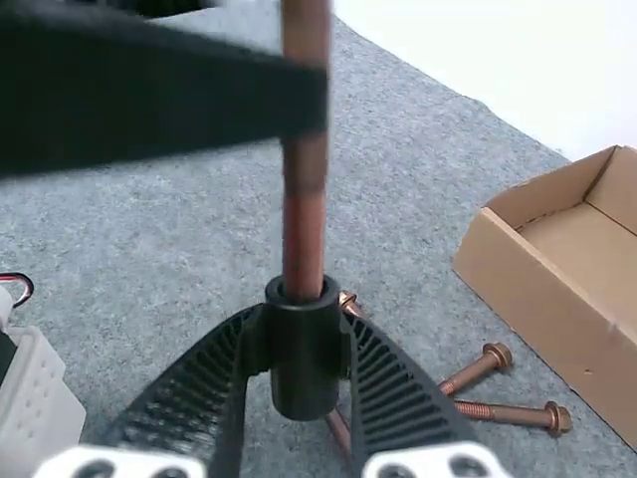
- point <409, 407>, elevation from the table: 7 inches.
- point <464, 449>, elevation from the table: 8 inches.
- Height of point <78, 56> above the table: 9 inches.
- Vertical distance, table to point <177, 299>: 0 inches.
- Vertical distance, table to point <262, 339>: 6 inches.
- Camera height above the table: 11 inches.
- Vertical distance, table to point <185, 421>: 7 inches.
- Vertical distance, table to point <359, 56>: 0 inches.
